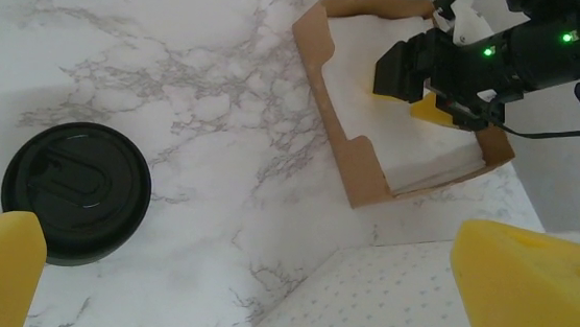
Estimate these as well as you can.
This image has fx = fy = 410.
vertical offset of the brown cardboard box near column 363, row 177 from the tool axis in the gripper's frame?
Move the gripper 17.0 cm down.
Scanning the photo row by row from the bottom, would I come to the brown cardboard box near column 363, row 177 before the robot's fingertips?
No.
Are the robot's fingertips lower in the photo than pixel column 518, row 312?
No.
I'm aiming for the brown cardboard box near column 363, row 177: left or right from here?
I'm going with right.
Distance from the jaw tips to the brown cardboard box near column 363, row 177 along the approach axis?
23.6 cm ahead.
